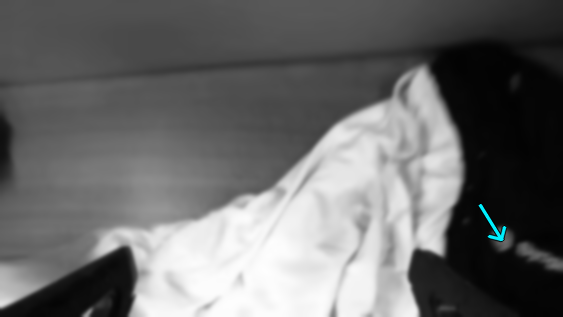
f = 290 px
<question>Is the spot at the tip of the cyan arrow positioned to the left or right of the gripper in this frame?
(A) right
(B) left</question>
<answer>(A)</answer>
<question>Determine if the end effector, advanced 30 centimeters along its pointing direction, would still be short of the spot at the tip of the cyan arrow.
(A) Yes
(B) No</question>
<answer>(B)</answer>
